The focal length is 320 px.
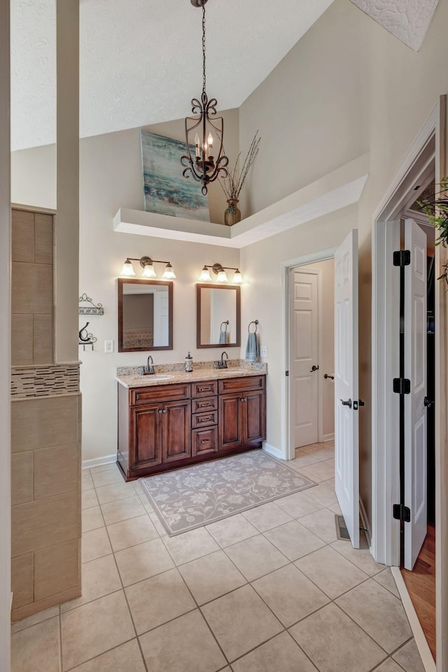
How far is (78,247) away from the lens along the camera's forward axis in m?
1.71

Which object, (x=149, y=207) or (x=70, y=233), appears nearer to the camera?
(x=70, y=233)

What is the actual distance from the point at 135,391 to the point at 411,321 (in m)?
2.34

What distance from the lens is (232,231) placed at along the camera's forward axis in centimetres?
381

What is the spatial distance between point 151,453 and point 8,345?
267 centimetres

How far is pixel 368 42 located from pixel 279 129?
137 centimetres

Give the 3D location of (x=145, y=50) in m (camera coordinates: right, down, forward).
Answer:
(-0.56, -2.04, 2.27)

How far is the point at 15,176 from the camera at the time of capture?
2938 millimetres

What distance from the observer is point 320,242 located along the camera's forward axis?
302cm

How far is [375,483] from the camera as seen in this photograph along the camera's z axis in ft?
6.40

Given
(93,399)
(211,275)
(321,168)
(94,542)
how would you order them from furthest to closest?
(211,275)
(93,399)
(321,168)
(94,542)

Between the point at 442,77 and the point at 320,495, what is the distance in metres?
2.79

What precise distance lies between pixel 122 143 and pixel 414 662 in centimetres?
452

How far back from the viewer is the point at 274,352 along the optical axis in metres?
3.67

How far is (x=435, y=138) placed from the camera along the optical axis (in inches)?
42.9

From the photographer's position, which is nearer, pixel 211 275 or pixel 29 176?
pixel 29 176

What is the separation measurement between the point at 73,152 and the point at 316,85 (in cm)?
236

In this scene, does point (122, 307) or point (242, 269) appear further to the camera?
point (242, 269)

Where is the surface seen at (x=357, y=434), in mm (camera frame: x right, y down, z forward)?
(869, 643, 2070)

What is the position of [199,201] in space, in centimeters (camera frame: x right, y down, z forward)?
(-30, -163, 385)

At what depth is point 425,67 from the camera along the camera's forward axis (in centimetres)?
121

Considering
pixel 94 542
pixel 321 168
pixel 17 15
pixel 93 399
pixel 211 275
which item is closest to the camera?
pixel 17 15

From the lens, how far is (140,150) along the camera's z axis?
359 centimetres
